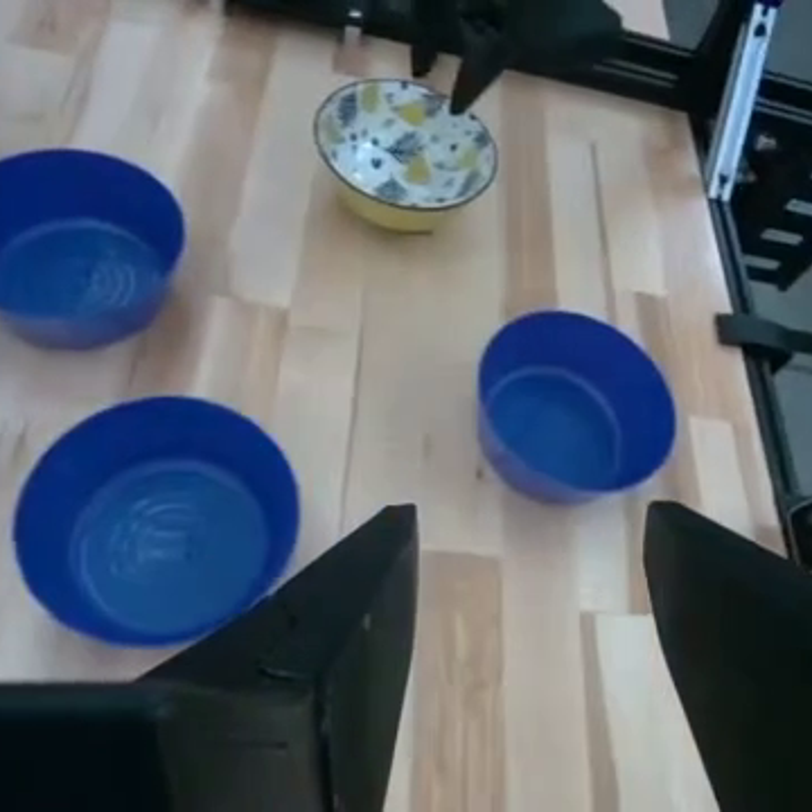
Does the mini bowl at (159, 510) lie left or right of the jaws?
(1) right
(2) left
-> 2
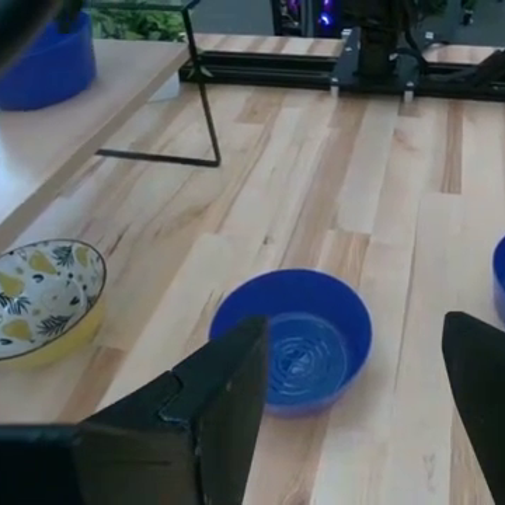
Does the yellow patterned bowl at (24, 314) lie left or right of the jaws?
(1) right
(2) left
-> 2
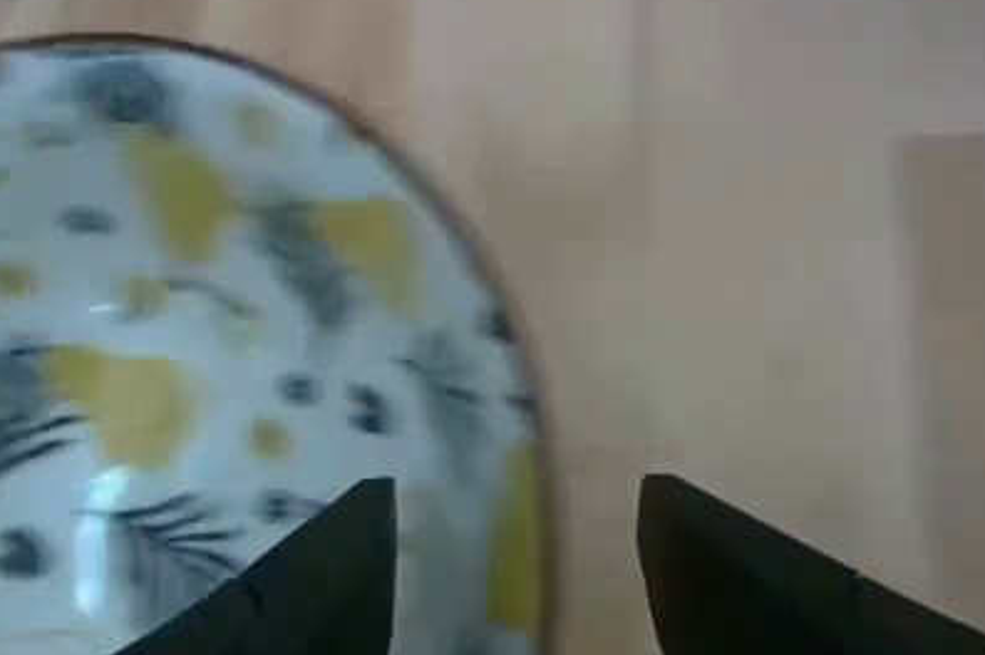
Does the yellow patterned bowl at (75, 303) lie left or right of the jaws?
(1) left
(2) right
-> 1
